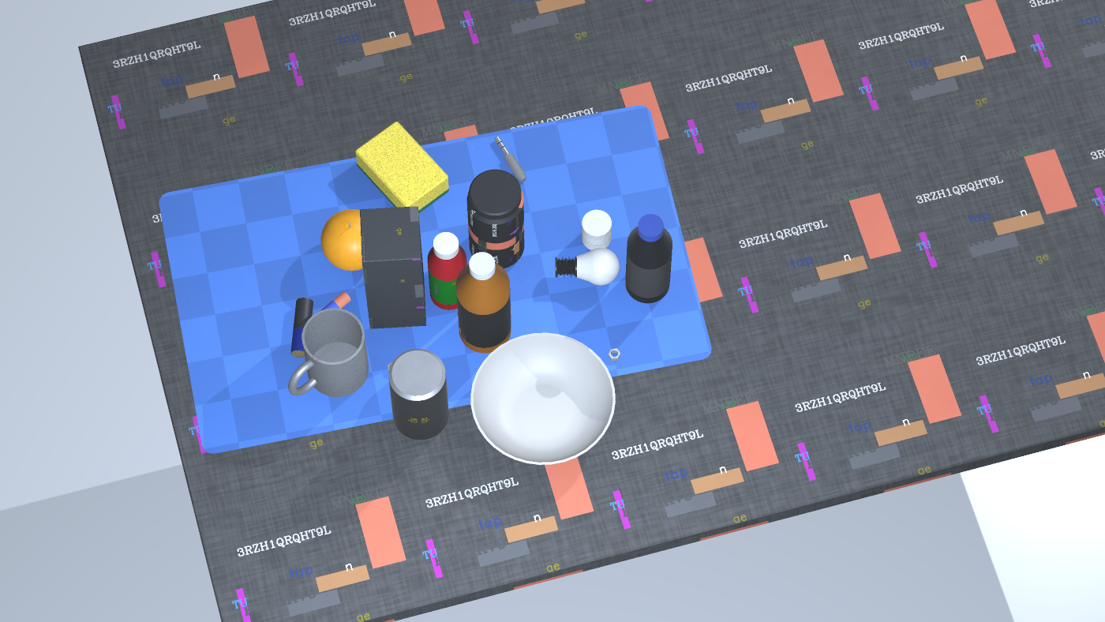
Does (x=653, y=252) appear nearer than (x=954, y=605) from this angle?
Yes

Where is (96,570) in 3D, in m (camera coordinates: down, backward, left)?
(0.375, -4.624, 0.658)

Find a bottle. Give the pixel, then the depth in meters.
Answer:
(484, 304), 3.718 meters

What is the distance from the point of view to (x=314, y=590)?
370.0 cm

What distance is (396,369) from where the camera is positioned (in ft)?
12.101

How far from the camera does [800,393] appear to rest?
3809mm

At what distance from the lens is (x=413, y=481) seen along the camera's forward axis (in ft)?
12.334

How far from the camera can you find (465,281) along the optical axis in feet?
12.186

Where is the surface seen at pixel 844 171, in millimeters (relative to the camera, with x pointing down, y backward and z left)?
(-171, -3939, -360)

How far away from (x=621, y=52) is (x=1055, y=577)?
1129mm

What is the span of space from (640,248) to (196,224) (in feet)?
1.836

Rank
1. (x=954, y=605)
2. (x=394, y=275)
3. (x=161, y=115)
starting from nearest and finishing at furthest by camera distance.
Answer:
(x=394, y=275) → (x=161, y=115) → (x=954, y=605)

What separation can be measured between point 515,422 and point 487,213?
25.1 cm

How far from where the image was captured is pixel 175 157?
394.9cm

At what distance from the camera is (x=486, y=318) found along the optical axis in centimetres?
374.6

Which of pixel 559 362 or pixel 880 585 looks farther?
pixel 880 585

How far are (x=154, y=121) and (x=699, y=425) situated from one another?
785 mm

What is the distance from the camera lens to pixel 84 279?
15.841ft
